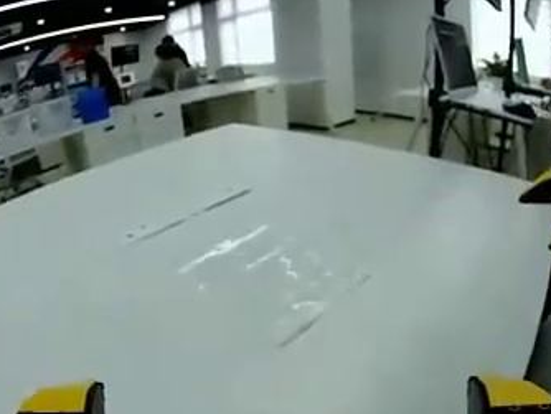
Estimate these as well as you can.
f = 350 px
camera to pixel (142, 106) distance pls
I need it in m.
2.47 m
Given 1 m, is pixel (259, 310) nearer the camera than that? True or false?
true
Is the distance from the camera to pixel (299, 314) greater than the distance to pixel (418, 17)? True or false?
false
